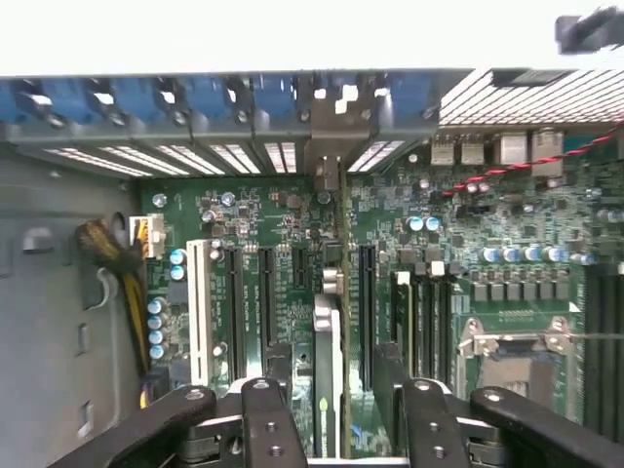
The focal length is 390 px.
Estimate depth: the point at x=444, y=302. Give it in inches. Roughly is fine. 9 inches
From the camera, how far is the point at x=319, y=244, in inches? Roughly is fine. 9 inches
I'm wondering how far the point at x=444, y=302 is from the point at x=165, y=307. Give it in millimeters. 169 millimeters
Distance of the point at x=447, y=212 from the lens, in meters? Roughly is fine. 0.24 meters
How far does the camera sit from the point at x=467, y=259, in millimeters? 238 millimeters
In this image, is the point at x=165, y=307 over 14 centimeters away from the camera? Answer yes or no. Yes
